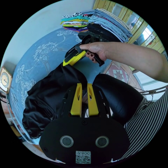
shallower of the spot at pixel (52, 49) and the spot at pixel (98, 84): the spot at pixel (98, 84)
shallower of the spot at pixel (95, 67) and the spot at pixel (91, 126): the spot at pixel (91, 126)
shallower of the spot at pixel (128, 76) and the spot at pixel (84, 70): the spot at pixel (84, 70)
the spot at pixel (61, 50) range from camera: 42.3 centimetres
